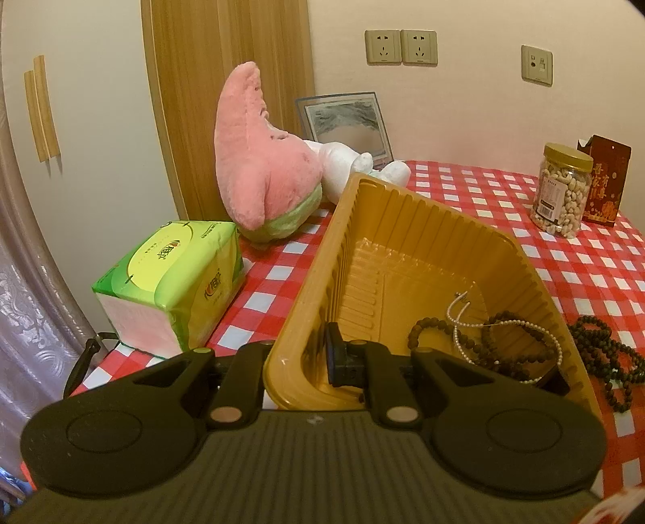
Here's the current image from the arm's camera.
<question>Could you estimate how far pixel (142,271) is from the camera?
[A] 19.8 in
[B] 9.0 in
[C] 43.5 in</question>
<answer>B</answer>
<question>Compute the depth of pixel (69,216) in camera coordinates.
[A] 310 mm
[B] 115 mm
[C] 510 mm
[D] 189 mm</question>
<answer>C</answer>
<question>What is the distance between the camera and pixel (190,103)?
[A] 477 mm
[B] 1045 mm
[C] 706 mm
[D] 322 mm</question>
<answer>D</answer>
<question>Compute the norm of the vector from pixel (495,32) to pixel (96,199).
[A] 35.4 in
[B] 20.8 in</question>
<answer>A</answer>
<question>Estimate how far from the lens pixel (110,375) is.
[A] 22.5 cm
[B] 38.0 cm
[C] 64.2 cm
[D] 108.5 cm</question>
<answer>A</answer>
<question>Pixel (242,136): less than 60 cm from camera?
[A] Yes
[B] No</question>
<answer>A</answer>
